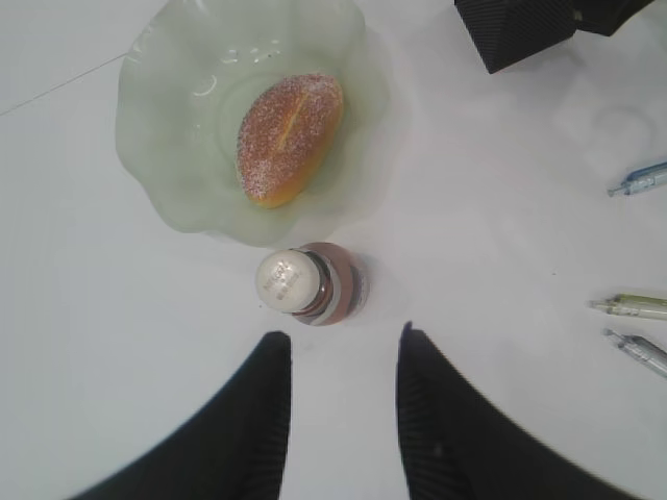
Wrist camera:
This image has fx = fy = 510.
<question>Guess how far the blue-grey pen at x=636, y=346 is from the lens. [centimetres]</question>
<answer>37.2 centimetres.</answer>
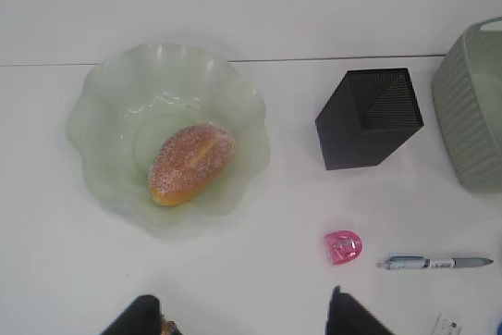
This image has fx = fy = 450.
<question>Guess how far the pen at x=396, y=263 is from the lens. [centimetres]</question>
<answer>53.4 centimetres.</answer>
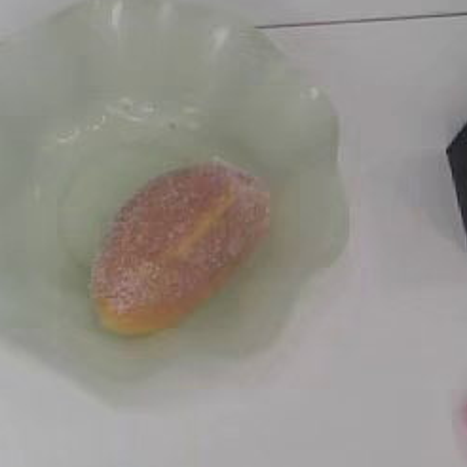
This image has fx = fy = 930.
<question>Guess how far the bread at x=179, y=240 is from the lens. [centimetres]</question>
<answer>46.8 centimetres.</answer>
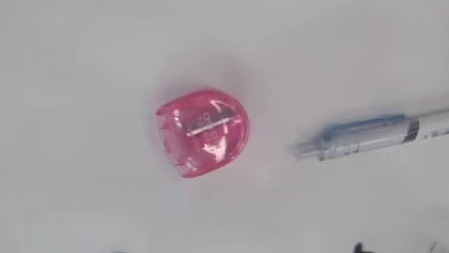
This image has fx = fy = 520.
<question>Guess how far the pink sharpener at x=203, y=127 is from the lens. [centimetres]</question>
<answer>23.6 centimetres.</answer>
